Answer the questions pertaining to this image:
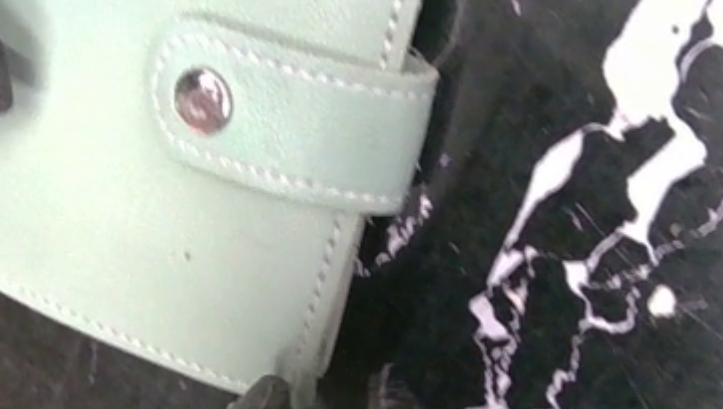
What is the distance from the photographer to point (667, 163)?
0.430 feet

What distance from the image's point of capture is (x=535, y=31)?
0.134 meters

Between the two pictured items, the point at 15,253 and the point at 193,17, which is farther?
the point at 15,253

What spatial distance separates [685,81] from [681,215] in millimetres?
20

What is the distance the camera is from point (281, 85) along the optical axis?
0.423ft

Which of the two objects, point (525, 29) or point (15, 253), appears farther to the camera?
point (15, 253)

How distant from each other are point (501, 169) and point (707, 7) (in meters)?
0.038

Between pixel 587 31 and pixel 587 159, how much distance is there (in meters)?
0.019

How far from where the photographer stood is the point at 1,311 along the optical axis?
0.611 ft

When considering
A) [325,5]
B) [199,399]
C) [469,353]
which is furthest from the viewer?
[199,399]

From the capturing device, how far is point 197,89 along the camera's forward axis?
0.135 m

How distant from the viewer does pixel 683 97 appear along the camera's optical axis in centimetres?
12.9

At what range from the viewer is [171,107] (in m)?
0.137

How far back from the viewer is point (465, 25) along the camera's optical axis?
138mm

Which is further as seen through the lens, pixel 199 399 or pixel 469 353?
pixel 199 399

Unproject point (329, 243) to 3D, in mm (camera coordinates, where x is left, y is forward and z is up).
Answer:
(5, 138, -6)

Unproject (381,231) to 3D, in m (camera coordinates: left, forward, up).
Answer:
(-0.004, 0.150, -0.005)

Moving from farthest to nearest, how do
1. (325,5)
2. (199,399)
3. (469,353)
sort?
(199,399) > (469,353) > (325,5)

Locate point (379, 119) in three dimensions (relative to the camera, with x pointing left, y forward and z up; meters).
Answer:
(-0.003, 0.129, 0.012)

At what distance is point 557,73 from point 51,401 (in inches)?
5.01

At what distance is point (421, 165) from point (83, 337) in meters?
0.084

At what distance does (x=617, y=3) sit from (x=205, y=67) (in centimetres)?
6.1

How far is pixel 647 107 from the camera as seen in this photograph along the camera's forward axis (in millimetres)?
131
